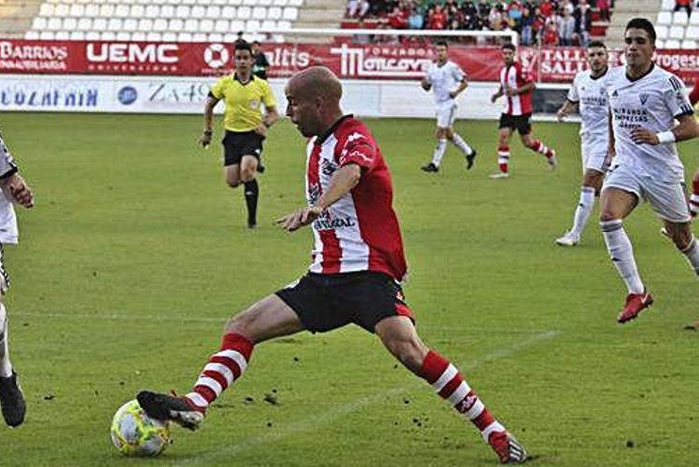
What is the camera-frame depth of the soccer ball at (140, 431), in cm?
898.4
